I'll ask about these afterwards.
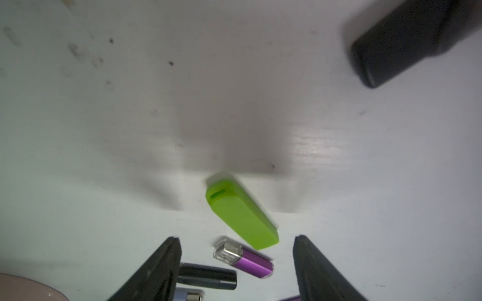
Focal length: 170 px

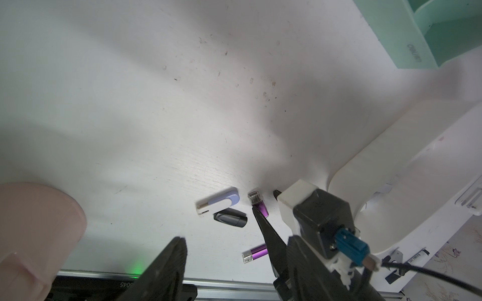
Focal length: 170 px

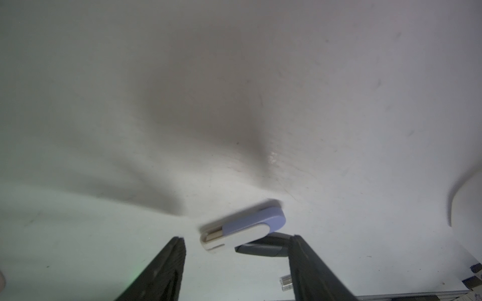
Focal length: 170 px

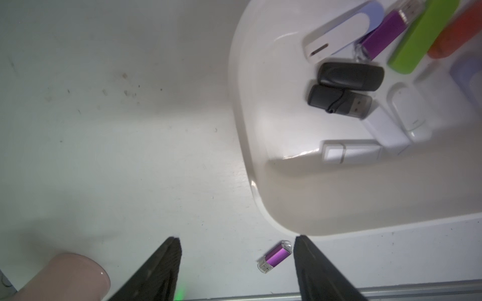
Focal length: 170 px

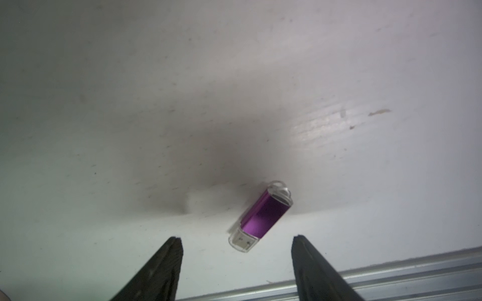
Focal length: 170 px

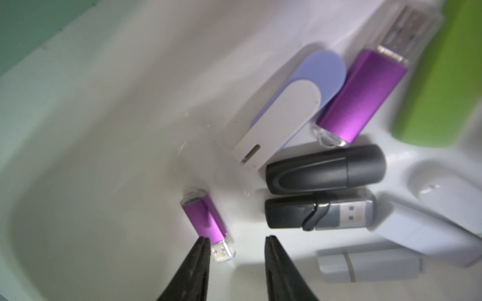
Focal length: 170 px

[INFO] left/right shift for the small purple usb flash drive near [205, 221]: 2.3cm left
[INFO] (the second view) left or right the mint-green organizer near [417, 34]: right
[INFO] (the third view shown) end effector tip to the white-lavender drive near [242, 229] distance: 1.8cm
